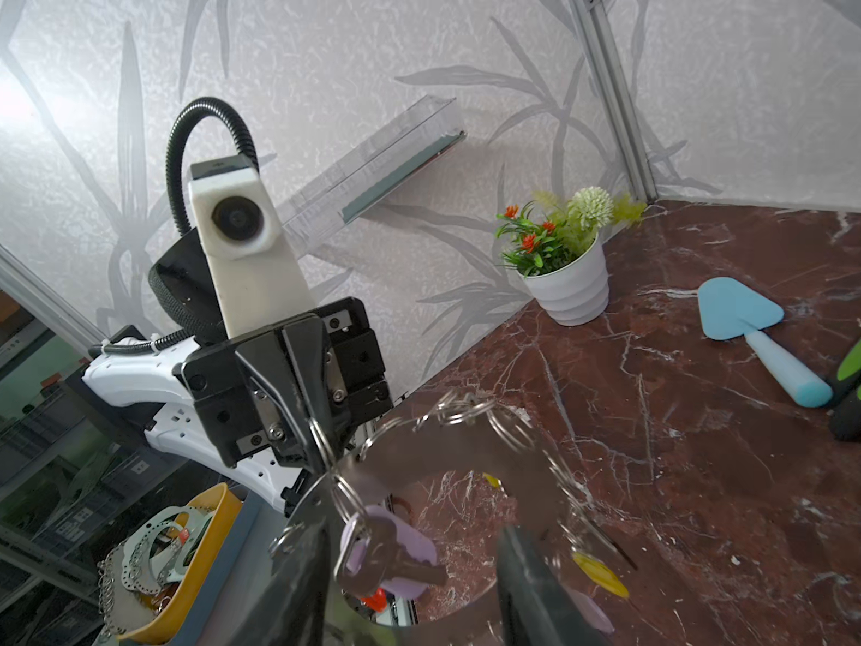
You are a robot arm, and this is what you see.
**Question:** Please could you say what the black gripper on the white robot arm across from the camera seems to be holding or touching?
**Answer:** A large shiny metal ring

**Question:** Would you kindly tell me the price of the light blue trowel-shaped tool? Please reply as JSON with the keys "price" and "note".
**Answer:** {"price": null, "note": "The price can't be told from the photo."}

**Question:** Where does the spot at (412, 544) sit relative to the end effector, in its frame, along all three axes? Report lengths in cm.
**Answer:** right: 0.3, down: 3.8 and forward: 2.5

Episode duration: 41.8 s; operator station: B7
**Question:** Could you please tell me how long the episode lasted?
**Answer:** The episode lasted 41.8 s.

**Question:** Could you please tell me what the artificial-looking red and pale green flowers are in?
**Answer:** A white pot

